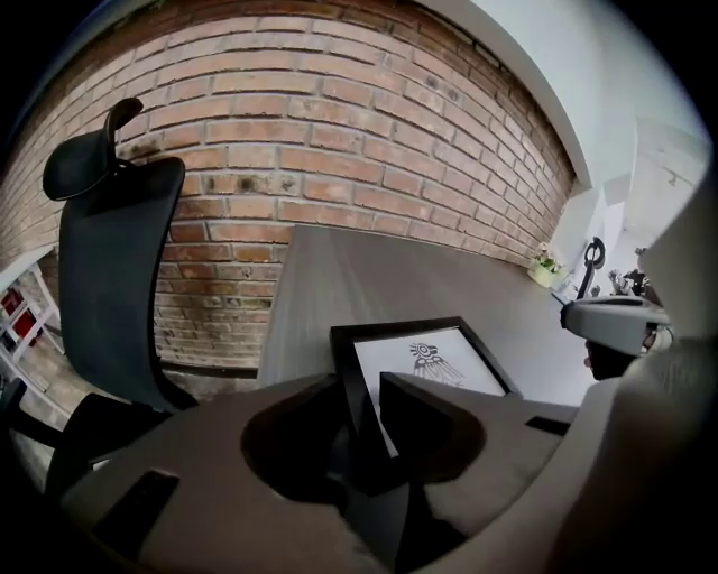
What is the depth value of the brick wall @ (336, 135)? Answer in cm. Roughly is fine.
30 centimeters.
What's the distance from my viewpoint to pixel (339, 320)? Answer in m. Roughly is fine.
0.16 meters.
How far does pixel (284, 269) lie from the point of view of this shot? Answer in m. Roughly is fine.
0.21 meters.
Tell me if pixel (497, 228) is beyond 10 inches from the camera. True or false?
True.
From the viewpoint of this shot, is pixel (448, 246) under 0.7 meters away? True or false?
True.
